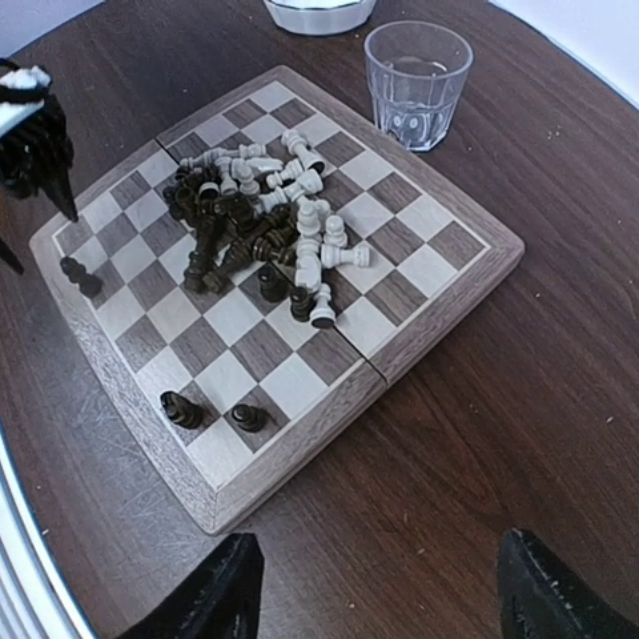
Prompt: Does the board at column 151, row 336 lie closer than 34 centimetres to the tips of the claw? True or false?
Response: True

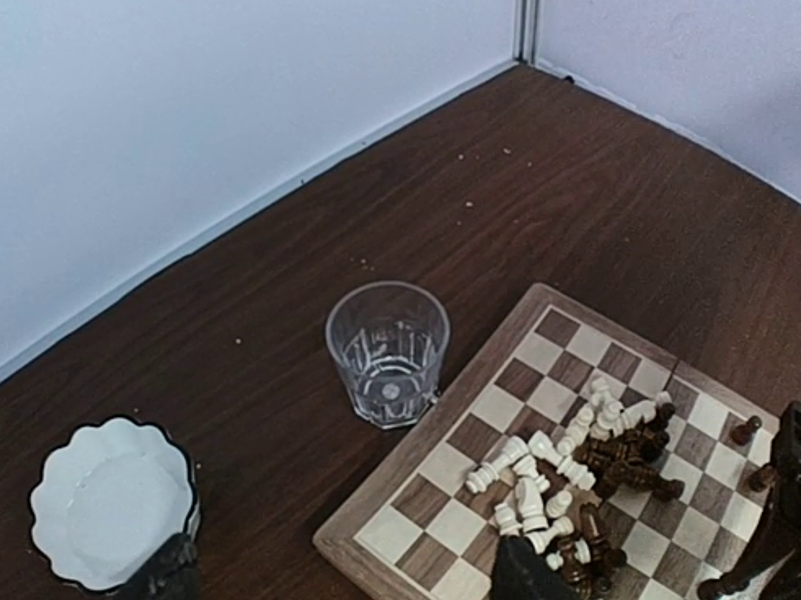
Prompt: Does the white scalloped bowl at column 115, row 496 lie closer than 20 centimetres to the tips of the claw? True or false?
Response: False

